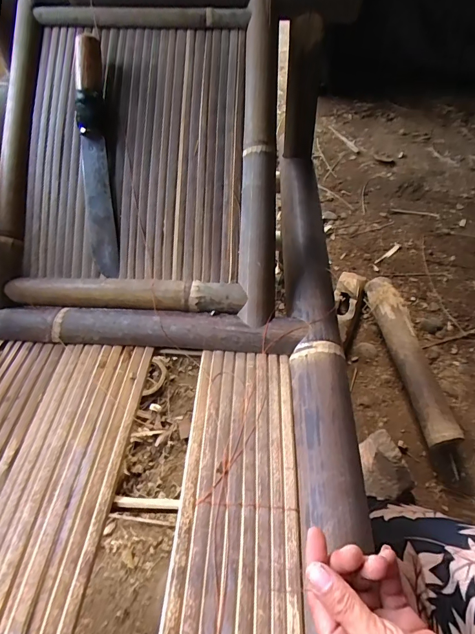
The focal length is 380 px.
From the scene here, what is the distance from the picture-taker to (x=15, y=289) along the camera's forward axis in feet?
1.744

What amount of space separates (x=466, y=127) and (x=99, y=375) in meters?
1.630

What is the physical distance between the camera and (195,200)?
52.7 centimetres

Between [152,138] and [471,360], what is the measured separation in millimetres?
795

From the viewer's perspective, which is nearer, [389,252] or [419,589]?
[419,589]

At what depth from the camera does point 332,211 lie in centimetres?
115.3

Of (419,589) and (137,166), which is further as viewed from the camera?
(137,166)

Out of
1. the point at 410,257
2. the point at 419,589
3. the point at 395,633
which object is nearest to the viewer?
the point at 395,633

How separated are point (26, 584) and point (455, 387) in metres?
0.796

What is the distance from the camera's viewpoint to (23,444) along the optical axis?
43.3 centimetres

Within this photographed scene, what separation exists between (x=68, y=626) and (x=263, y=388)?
0.917 ft

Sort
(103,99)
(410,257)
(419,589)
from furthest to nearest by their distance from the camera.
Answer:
(410,257)
(103,99)
(419,589)

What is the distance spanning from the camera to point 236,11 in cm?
54.9

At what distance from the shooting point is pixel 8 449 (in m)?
0.431

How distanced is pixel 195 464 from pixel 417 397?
0.511m

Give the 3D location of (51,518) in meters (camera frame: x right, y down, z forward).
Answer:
(-0.178, 0.192, 0.377)

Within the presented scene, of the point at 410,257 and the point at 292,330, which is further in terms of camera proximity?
the point at 410,257

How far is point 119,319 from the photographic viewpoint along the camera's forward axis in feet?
1.669

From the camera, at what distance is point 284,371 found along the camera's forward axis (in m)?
0.483

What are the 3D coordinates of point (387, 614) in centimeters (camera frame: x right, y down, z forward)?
(11.4, 22.4, 29.6)

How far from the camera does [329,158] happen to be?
1322 millimetres

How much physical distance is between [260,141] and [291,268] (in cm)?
18.3

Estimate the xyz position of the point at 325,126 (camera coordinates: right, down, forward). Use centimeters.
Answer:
(33.7, -73.1, 141.5)
